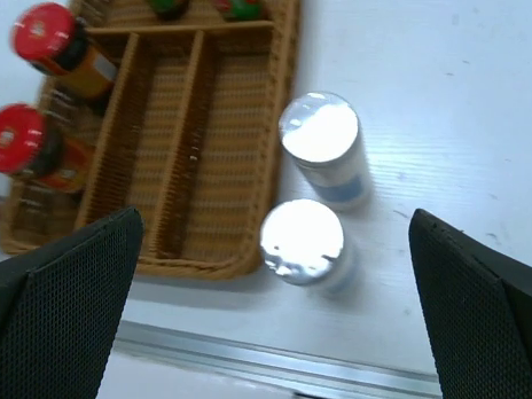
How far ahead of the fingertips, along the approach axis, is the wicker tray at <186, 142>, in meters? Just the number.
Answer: 0.238
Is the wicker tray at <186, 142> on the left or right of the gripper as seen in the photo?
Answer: left
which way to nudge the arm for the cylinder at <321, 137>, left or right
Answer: right
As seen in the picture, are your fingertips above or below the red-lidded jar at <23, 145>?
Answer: Below.
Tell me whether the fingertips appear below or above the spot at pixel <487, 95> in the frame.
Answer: Below.
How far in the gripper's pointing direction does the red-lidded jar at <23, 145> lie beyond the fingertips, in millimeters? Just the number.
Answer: 183
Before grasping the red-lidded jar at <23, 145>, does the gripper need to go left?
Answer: Yep.
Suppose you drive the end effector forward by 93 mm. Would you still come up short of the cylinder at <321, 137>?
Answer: Yep.
